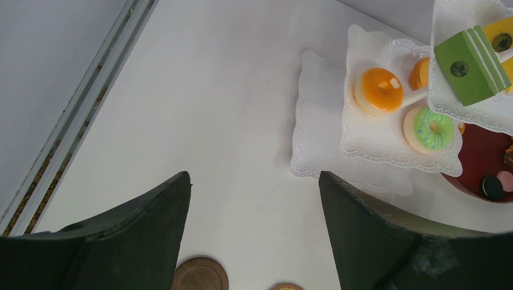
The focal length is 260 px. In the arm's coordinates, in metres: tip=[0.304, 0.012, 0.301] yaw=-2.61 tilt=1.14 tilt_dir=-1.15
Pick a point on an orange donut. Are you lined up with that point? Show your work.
Orange donut: pixel (378, 87)
Going straight down, the gripper lands at: (218, 199)
Error right in the picture: about 0.196 m
Error up in the picture: about 0.139 m
Picture right, in the arm's axes = (cos(yaw), sin(yaw)) = (cos(-2.61), sin(-2.61)) = (-0.862, -0.507)
Picture up, in the arm's axes = (-sin(yaw), cos(yaw)) = (0.507, -0.862)
Move = error right * picture right + error up * picture up = 0.196 * (-0.862, -0.507) + 0.139 * (0.507, -0.862) = (-0.098, -0.219) m
Goal = tip + move = (0.304, 0.012) + (-0.098, -0.219) = (0.206, -0.207) m
Distance to move = sqrt((-0.098)^2 + (-0.219)^2) = 0.240 m
Lined up (within 0.02 m)? 0.240 >= 0.02, so no
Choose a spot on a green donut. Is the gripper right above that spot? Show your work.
Green donut: pixel (435, 140)
Going straight down, the gripper lands at: (218, 199)
Error right in the picture: about 0.281 m
Error up in the picture: about 0.072 m
Picture right, in the arm's axes = (cos(yaw), sin(yaw)) = (cos(-2.61), sin(-2.61)) = (-0.862, -0.507)
Picture up, in the arm's axes = (-sin(yaw), cos(yaw)) = (0.507, -0.862)
Move = error right * picture right + error up * picture up = 0.281 * (-0.862, -0.507) + 0.072 * (0.507, -0.862) = (-0.206, -0.205) m
Goal = tip + move = (0.304, 0.012) + (-0.206, -0.205) = (0.098, -0.193) m
Distance to move = sqrt((-0.206)^2 + (-0.205)^2) = 0.291 m
Lined up (within 0.02 m)? 0.291 >= 0.02, so no
